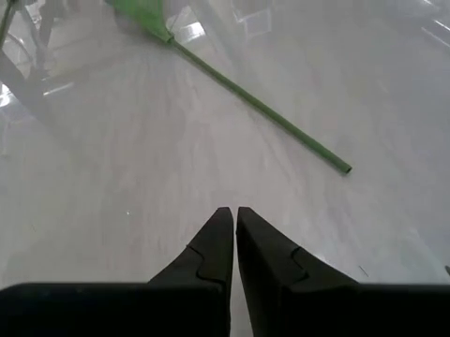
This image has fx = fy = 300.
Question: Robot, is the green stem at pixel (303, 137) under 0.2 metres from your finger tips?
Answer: Yes.

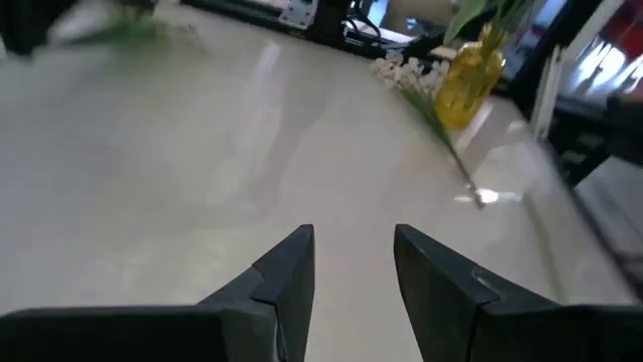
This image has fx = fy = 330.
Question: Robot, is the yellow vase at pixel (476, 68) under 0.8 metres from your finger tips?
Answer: Yes.

